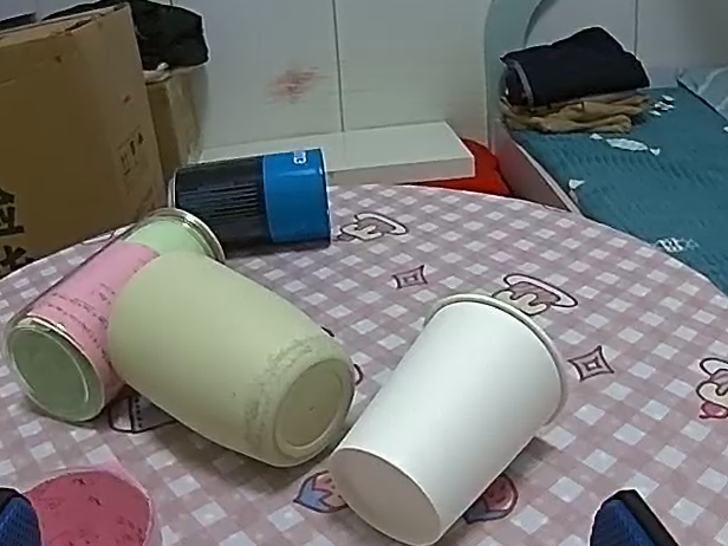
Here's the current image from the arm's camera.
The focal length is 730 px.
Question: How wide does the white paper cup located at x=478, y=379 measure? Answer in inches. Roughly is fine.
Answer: 2

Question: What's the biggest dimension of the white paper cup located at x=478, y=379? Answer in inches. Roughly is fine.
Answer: 4

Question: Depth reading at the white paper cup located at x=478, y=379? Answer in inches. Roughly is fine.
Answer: 11

